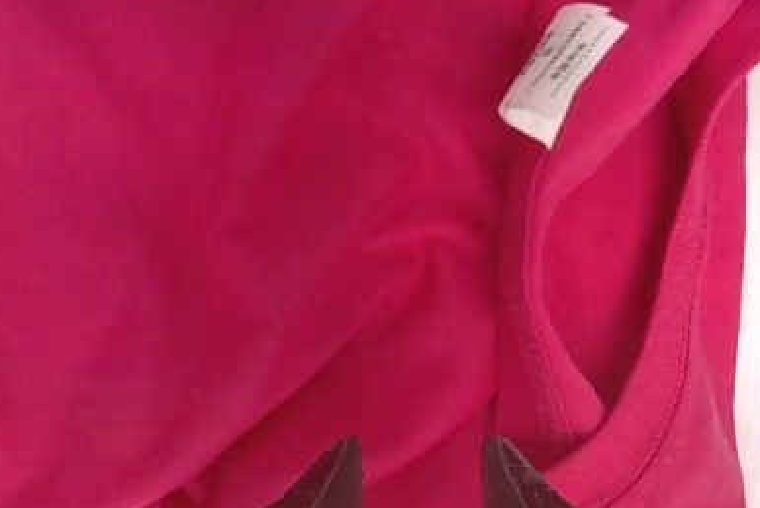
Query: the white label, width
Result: 0.013 m
